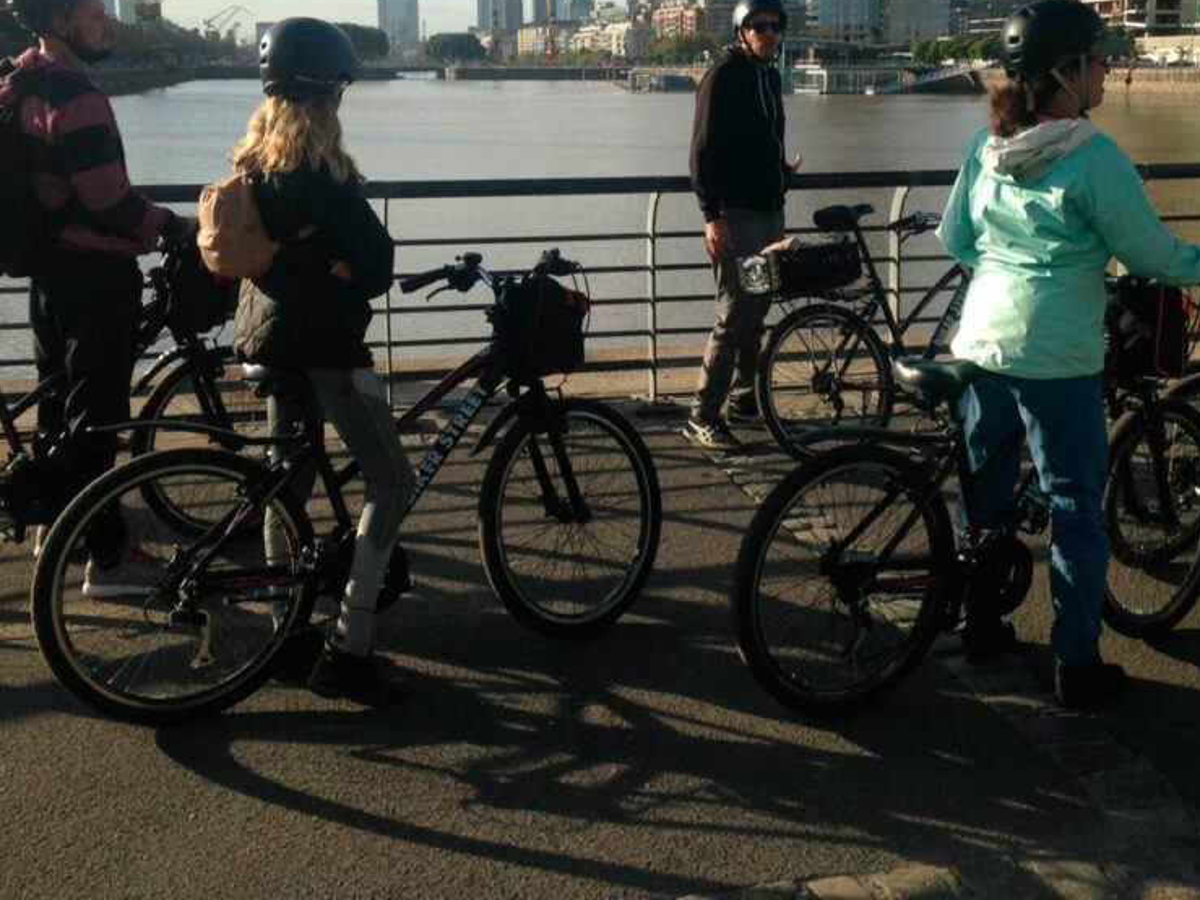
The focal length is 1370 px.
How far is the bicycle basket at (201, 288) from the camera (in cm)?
432.4
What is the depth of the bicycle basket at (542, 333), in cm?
373.4
